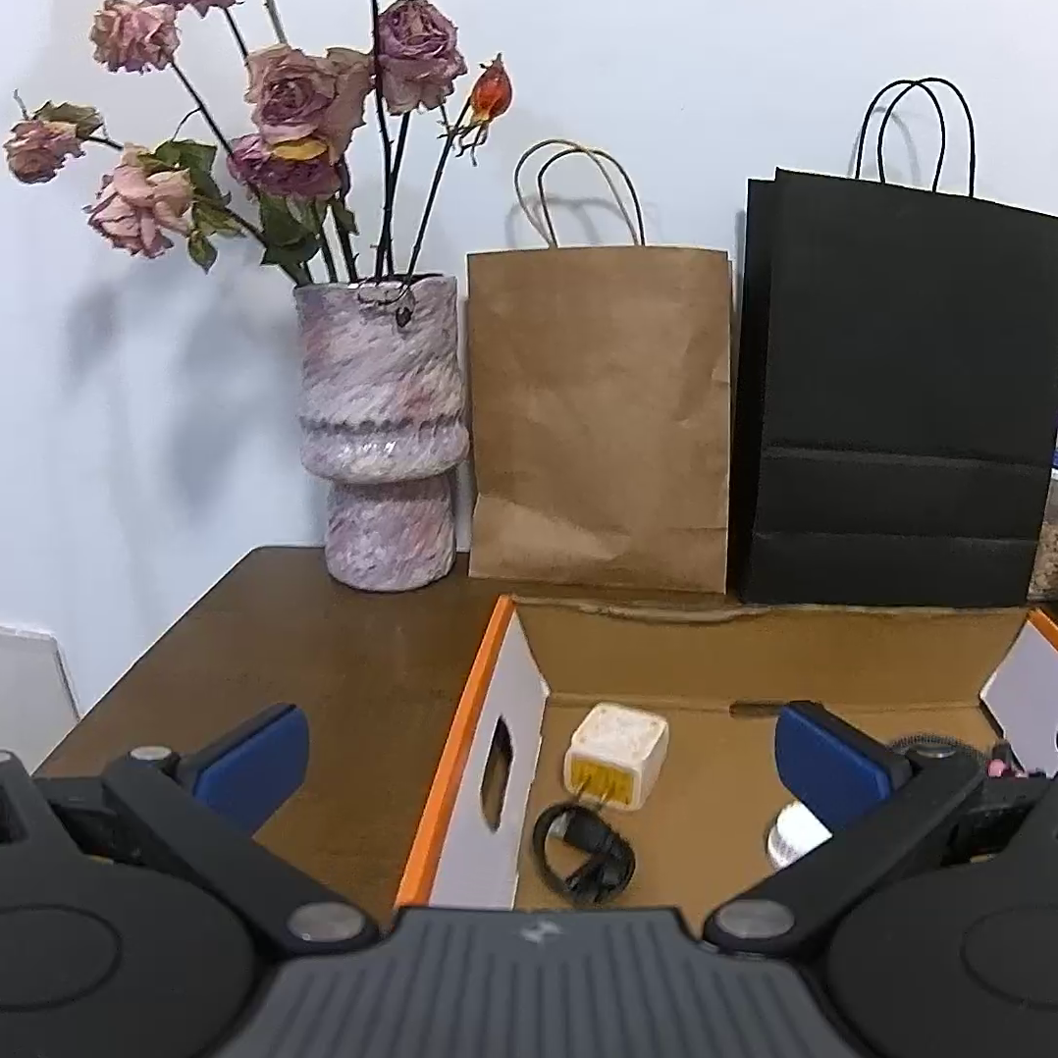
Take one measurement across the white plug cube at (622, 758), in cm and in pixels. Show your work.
Physical size ≈ 4.6 cm
Edges: (568, 747), (660, 767)
Apparent size = √((660 - 568)² + (767 - 747)²) = 94 px
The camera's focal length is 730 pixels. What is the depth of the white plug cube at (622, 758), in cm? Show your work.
Depth = focal length · physical size / apparent size = 730 · 4.6 / 94 = 35.7 cm
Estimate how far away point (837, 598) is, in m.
0.537
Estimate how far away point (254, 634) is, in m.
0.503
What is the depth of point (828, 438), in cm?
50.0
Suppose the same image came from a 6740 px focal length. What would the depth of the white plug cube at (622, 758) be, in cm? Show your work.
Depth = focal length · physical size / apparent size = 6740 · 4.6 / 94 = 329.8 cm
